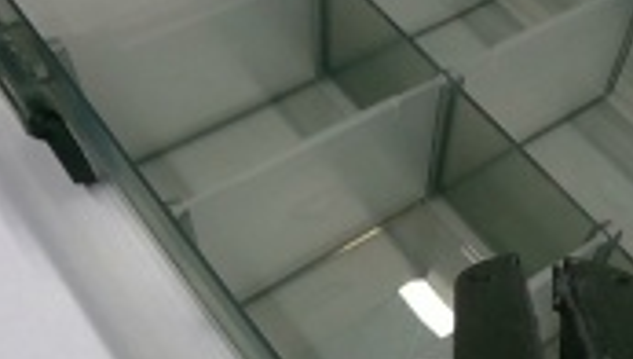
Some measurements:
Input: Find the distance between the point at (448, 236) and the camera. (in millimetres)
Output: 192
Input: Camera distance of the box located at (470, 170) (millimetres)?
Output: 179
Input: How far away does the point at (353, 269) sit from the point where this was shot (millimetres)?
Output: 188
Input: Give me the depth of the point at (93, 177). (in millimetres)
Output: 200
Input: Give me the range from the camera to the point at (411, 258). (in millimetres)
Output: 189
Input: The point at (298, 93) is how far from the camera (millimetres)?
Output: 223
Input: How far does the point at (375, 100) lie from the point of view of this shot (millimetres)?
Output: 205
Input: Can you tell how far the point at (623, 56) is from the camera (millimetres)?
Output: 206
